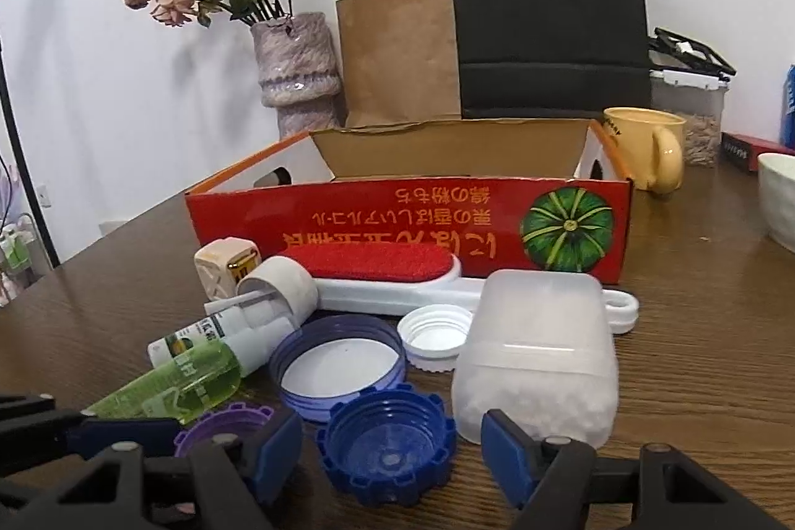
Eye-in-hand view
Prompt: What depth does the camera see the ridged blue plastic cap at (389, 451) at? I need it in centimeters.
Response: 17.5 cm

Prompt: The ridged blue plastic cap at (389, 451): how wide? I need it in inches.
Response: 2.0 in

